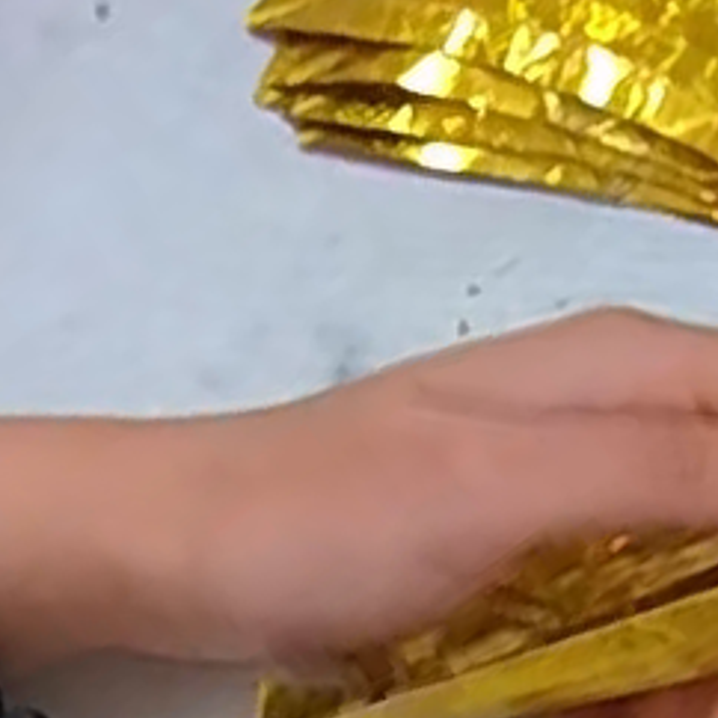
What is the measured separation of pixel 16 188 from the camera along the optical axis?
0.374 meters

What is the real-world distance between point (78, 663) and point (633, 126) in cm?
15.6

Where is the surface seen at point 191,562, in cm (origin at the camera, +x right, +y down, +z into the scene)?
(-2.5, 3.1, 26.7)

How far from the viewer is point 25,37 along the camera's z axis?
39.6 centimetres

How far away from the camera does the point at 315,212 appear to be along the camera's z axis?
37.4cm

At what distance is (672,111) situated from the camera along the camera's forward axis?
36.0 centimetres

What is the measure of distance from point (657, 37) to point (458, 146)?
1.90 inches

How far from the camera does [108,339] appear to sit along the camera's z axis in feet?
1.179

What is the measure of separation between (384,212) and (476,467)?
5.09 inches

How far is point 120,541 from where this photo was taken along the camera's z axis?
275 millimetres

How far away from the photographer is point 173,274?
0.365m

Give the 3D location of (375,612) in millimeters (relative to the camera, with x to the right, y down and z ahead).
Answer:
(2, 38, 260)

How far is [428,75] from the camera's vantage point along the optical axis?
1.240ft

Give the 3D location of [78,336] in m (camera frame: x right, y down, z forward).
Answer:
(-0.057, -0.004, 0.359)

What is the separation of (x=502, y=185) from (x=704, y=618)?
0.483 ft

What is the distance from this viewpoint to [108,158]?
0.379 meters

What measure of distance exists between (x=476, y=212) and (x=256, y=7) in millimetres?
74
